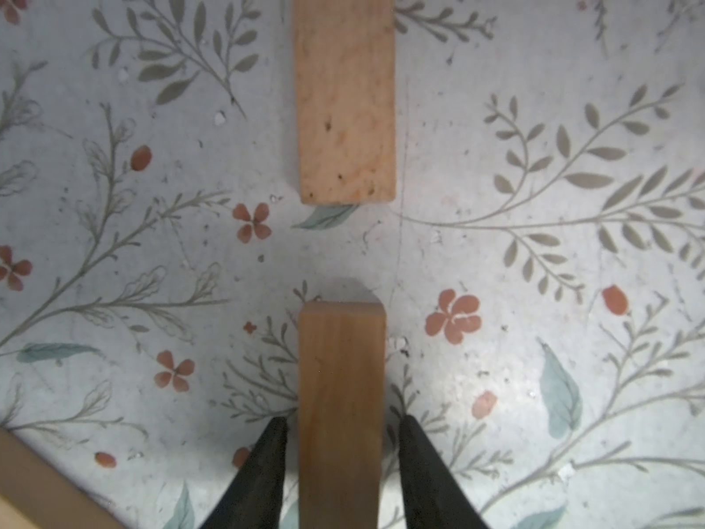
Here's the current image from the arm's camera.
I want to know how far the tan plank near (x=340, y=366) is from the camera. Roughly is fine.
8 centimetres

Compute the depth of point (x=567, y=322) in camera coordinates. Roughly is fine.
9 centimetres

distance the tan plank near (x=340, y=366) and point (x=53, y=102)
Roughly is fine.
11 centimetres

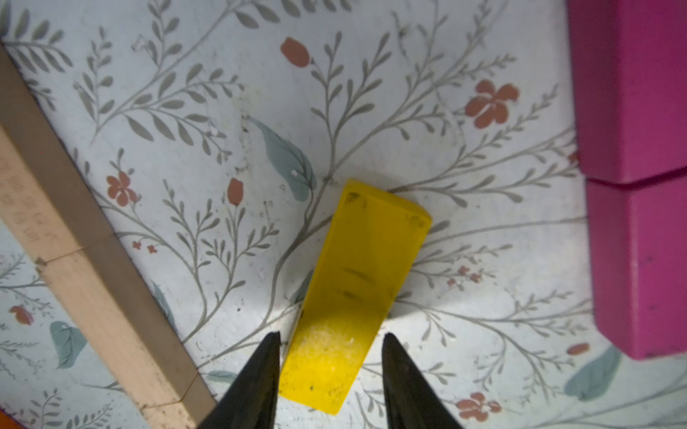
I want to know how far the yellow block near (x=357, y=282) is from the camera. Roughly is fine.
9 centimetres

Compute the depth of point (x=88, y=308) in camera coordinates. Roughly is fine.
10 centimetres

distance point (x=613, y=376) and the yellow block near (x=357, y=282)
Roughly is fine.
12 centimetres

